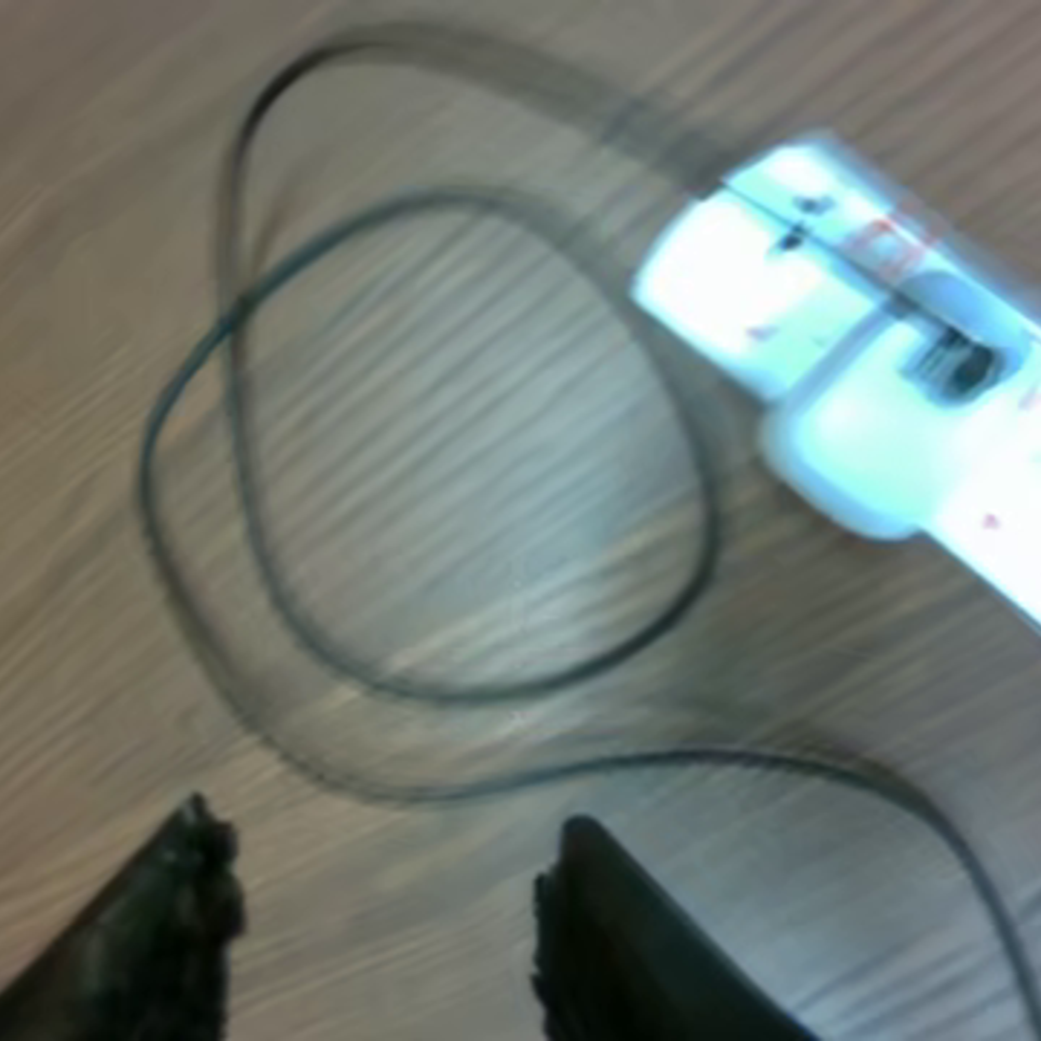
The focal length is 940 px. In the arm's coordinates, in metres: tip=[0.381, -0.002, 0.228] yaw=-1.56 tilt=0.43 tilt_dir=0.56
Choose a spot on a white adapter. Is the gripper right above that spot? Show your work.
White adapter: pixel (967, 429)
Spot straight below the gripper: (574, 574)
Gap right in the picture: about 0.107 m
Gap up in the picture: about 0.050 m
Picture right, in the arm's axes = (cos(yaw), sin(yaw)) = (cos(-1.56), sin(-1.56)) = (0.011, -1.000)
Picture up, in the arm's axes = (-sin(yaw), cos(yaw)) = (1.000, 0.011)
Move = gap right * picture right + gap up * picture up = 0.107 * (0.011, -1.000) + 0.050 * (1.000, 0.011) = (0.051, -0.106) m
Goal = tip + move = (0.381, -0.002) + (0.051, -0.106) = (0.432, -0.108) m
Distance to move = sqrt(0.051^2 + (-0.106)^2) = 0.118 m
Lined up (within 0.02 m)? 0.118 >= 0.02, so no
